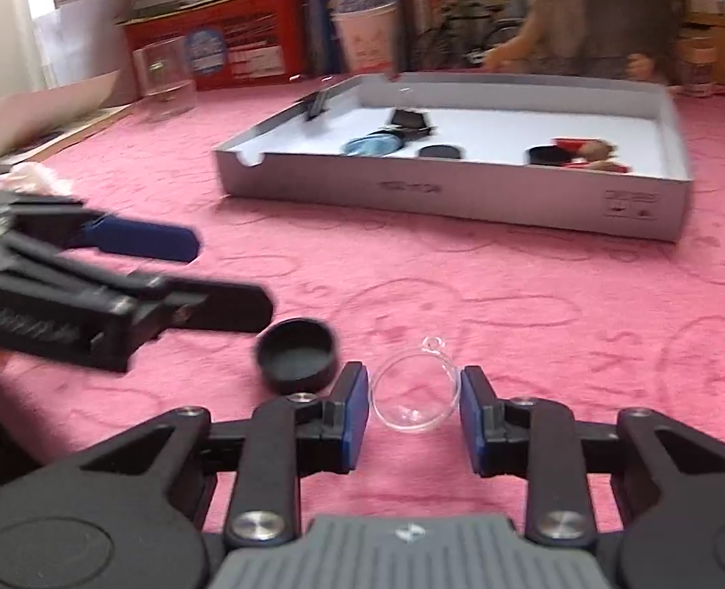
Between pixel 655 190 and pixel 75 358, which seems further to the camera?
pixel 655 190

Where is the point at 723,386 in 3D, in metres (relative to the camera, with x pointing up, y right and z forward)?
(-0.037, 0.131, 0.157)

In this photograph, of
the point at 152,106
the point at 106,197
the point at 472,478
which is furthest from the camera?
the point at 152,106

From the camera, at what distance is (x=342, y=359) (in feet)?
0.690

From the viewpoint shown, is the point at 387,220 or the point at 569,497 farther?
the point at 387,220

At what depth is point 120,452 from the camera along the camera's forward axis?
7.8 centimetres

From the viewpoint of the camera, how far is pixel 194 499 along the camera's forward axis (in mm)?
78

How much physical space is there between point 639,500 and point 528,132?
371 mm

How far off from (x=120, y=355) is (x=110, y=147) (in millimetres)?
539

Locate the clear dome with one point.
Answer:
(414, 391)

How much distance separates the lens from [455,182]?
0.274 meters

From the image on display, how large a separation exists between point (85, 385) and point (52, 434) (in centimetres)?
3.1

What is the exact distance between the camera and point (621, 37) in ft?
1.375

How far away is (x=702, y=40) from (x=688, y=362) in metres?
0.441

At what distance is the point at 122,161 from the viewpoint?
1.644 ft

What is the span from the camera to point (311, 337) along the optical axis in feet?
0.682

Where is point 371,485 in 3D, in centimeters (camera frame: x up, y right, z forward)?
(-6.1, 0.2, 15.8)

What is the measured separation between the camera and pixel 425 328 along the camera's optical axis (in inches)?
8.56
